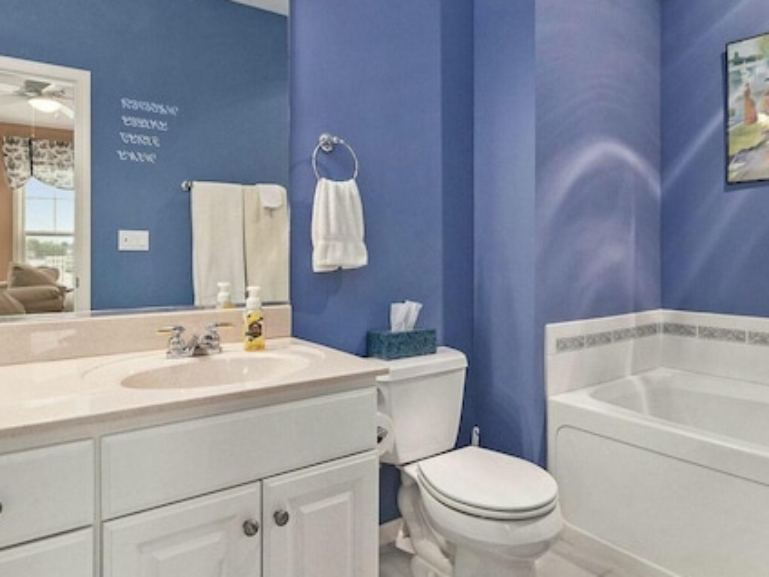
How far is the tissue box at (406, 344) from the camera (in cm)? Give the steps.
Edges: (365, 345), (437, 343)
Physical size ≈ 26.3 cm
Size in pixels = √((437 - 365)² + (345 - 343)²) = 72 px
Focal length ≈ 520 px
Distance from the camera = focal length · physical size / size in pixels = 520 · 26.3 / 72 = 189.9 cm
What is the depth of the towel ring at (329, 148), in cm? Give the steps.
Edges: (311, 159), (358, 159)
Physical size ≈ 16.7 cm
Size in pixels = 358 - 311 = 47 px
Distance from the camera = focal length · physical size / size in pixels = 520 · 16.7 / 47 = 184.8 cm
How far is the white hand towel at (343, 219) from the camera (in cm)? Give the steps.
Edges: (327, 178), (329, 272)
Physical size ≈ 32.7 cm
Size in pixels = √((329 - 327)² + (272 - 178)²) = 94 px
Distance from the camera = focal length · physical size / size in pixels = 520 · 32.7 / 94 = 180.9 cm
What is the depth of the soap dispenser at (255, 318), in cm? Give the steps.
Edges: (254, 285), (254, 351)
Physical size ≈ 19.9 cm
Size in pixels = 351 - 285 = 66 px
Distance from the camera = focal length · physical size / size in pixels = 520 · 19.9 / 66 = 156.8 cm
